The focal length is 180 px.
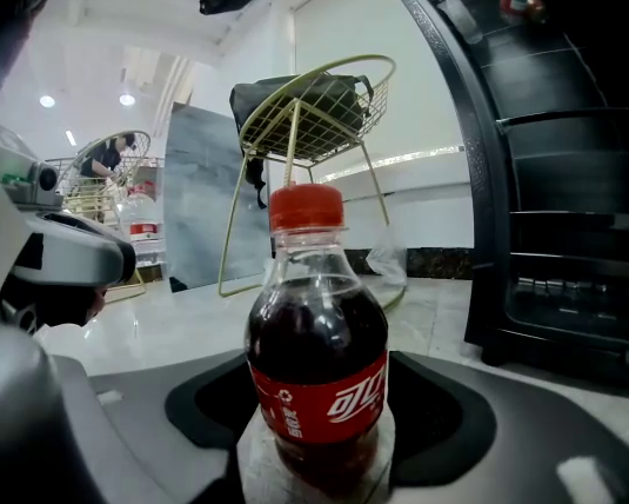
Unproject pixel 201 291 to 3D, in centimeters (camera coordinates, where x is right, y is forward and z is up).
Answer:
(-41.3, 57.8, -13.9)

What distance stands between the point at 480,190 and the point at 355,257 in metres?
0.545

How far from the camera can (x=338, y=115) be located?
0.369 meters

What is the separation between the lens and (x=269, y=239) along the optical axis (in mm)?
910

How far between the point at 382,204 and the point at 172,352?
1.860ft

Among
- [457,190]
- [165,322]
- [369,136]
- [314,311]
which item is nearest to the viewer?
[314,311]

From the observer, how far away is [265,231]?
890 mm

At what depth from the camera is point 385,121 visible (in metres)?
0.761

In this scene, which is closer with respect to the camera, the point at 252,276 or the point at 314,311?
the point at 314,311

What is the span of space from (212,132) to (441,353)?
3.375ft

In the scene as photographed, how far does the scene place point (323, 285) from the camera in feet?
0.195

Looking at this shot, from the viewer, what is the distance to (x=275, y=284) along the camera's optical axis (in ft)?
0.208

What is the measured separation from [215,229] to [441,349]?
0.813m

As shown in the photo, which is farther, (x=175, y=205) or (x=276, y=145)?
(x=175, y=205)

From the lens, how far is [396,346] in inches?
7.83

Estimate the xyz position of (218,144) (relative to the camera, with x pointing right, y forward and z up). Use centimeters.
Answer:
(-43.5, 68.7, 49.0)

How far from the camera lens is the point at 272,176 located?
0.933 meters

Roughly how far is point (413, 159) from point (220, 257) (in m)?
0.812

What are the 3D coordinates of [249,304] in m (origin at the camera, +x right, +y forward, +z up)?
(-0.161, 0.415, -0.129)

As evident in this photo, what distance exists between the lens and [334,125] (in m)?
0.370

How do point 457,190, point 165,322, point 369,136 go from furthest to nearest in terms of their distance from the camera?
point 369,136 → point 457,190 → point 165,322

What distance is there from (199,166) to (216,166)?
0.079 m

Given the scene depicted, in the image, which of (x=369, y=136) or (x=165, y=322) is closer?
(x=165, y=322)
